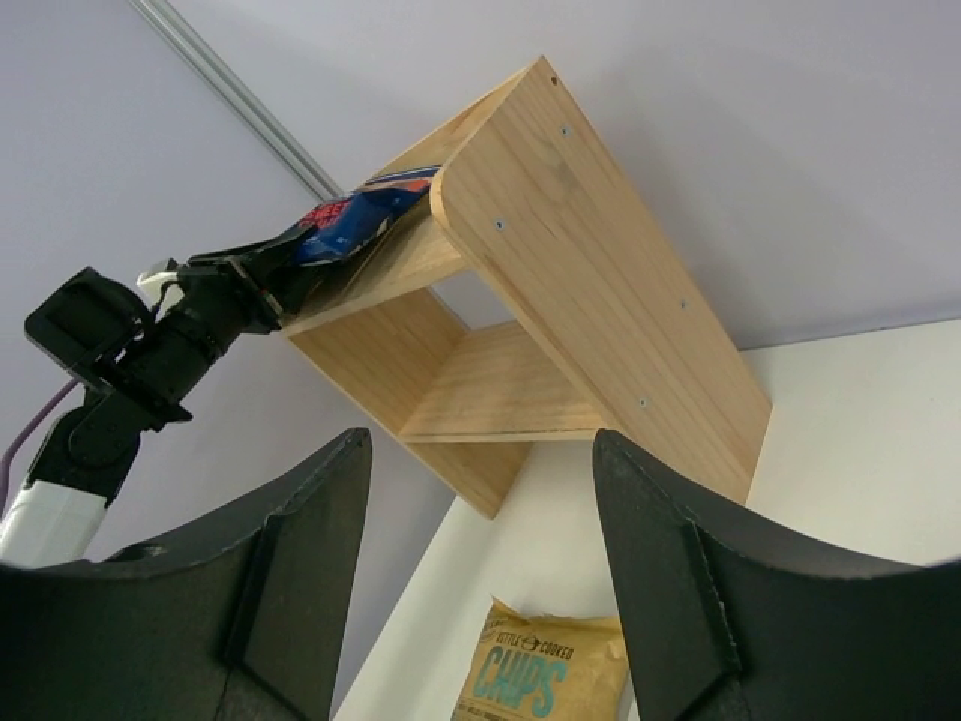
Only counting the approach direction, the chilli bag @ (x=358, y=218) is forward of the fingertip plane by 362 millimeters.
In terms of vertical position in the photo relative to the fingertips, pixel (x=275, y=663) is further down.
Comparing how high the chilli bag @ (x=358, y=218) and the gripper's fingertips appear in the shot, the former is higher.
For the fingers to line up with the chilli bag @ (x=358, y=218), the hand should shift 112 millimeters left.
